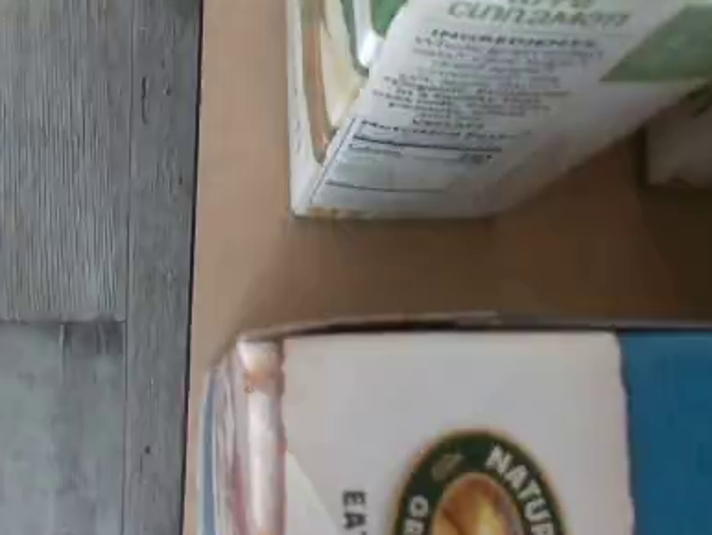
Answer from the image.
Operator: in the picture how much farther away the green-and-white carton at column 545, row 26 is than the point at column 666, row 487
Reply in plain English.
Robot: 0.027 metres.
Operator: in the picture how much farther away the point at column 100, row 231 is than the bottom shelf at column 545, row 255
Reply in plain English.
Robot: 0.066 metres.
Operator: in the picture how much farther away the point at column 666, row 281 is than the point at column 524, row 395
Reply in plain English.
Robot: 0.214 metres.
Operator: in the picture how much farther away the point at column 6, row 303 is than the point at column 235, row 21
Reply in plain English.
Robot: 0.060 metres.
